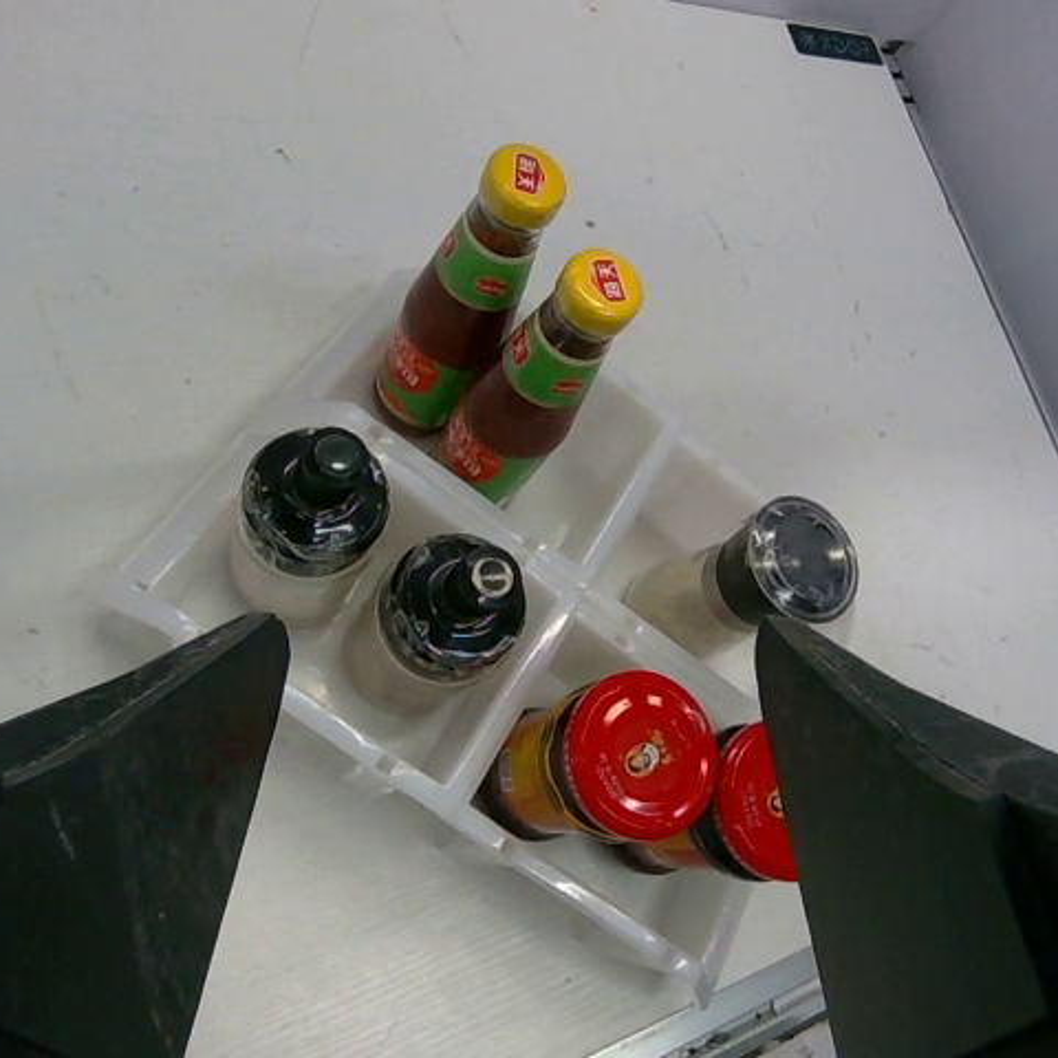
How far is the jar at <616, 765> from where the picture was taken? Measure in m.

0.332m

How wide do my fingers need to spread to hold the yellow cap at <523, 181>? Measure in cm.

3.2cm

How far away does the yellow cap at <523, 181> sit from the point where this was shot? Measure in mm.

332mm

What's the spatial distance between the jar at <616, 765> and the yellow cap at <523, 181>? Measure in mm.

227mm

